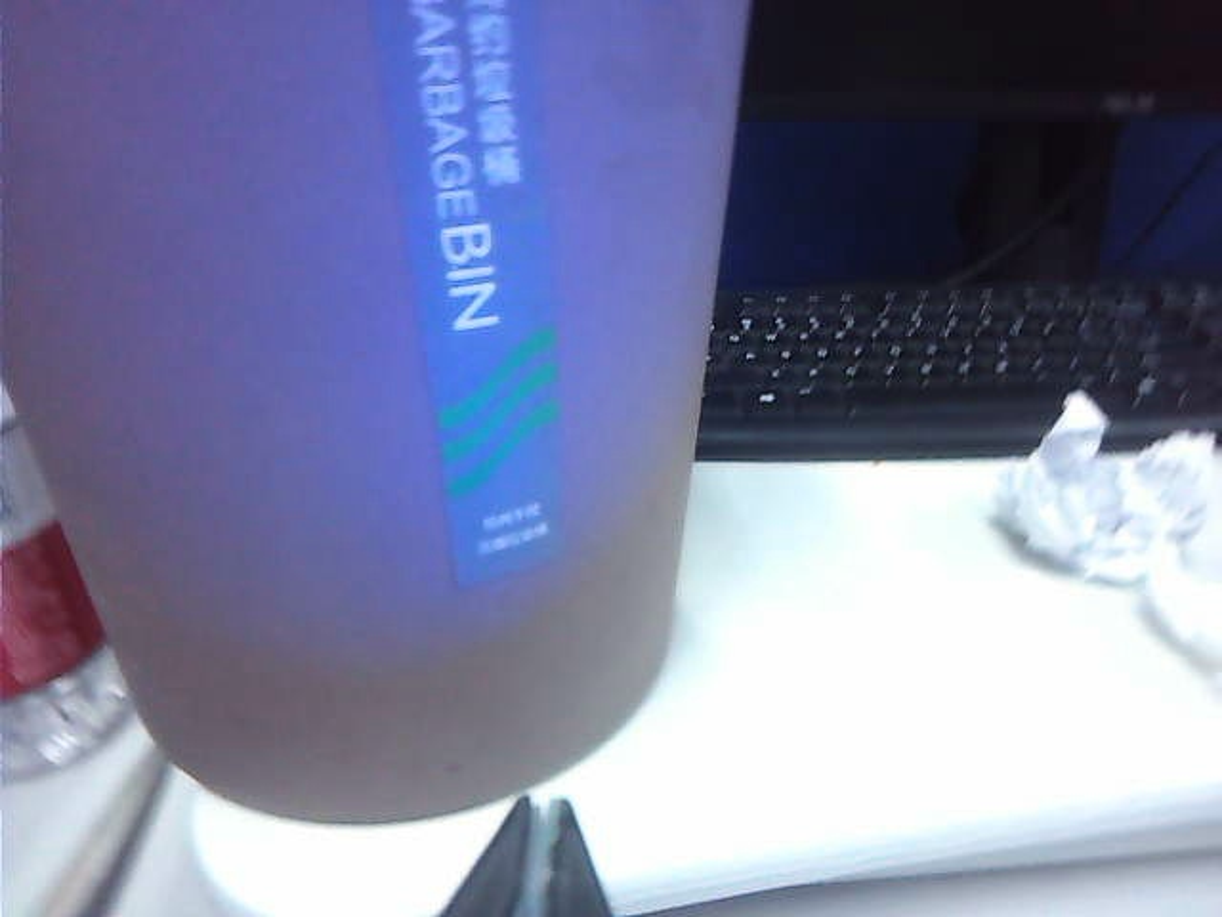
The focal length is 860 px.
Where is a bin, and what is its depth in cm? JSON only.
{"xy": [346, 383], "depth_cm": 15.5}
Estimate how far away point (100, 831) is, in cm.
27.3
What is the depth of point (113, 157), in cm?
13.4
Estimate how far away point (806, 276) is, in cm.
61.5
